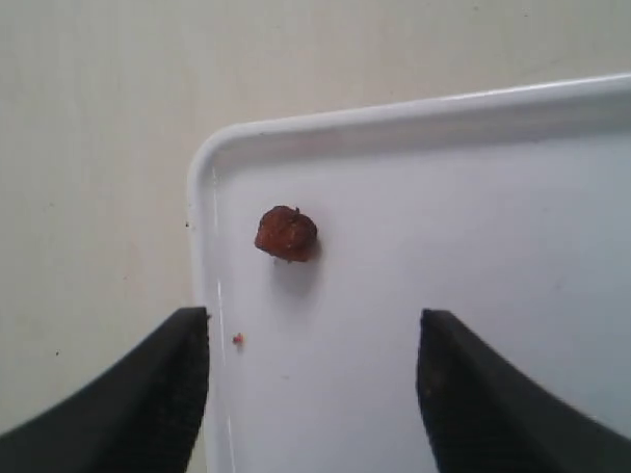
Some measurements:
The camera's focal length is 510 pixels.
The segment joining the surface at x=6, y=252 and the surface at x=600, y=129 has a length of 0.31 metres.
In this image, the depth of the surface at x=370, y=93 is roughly 0.21 metres.
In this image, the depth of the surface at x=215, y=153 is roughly 0.24 metres.
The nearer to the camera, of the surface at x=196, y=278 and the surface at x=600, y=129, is the surface at x=600, y=129.
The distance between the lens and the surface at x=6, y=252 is 0.31 metres.
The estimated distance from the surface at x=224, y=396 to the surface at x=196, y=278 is 0.06 metres.
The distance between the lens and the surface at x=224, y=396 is 0.25 metres.
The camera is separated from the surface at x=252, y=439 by 0.25 metres.
